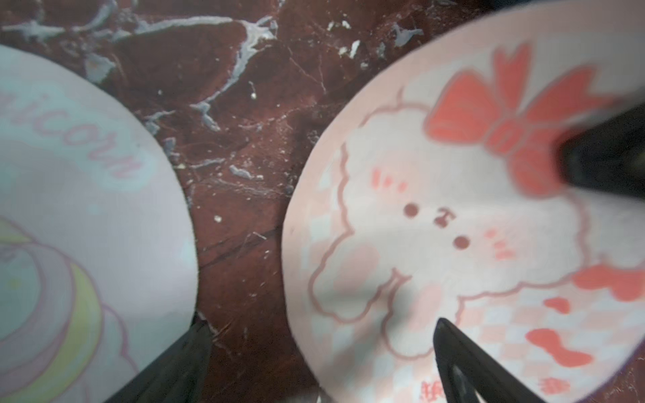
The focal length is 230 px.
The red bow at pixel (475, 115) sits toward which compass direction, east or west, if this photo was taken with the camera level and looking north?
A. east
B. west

A

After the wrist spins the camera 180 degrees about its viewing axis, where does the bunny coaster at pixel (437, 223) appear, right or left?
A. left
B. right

A

